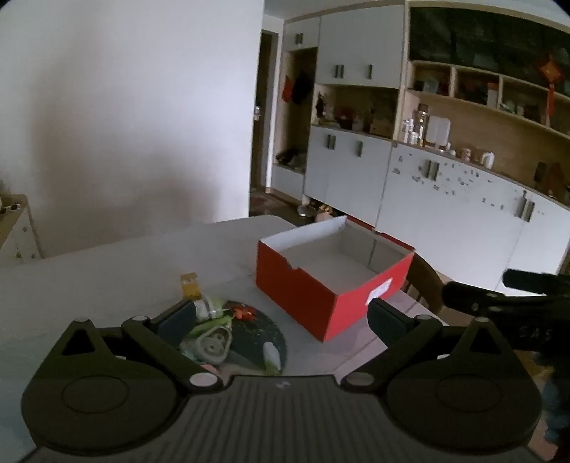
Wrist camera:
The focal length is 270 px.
Is the surface at <102, 201> nearer than 2 metres to the camera or not? Format: JSON -> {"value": true}
What distance is the surface at <215, 205> from the camera at? I need it in metres. Format: JSON -> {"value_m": 1.56}
Under 3.6 metres from the camera, the surface at <404, 66>? Format: JSON -> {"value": true}
